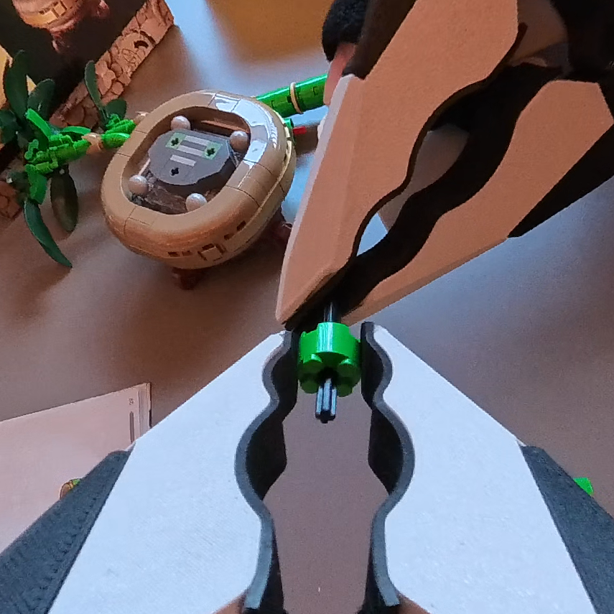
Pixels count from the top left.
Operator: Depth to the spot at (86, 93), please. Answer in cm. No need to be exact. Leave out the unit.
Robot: 42
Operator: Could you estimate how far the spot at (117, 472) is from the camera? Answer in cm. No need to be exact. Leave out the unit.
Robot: 9
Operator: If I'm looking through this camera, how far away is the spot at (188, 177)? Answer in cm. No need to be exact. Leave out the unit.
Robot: 30
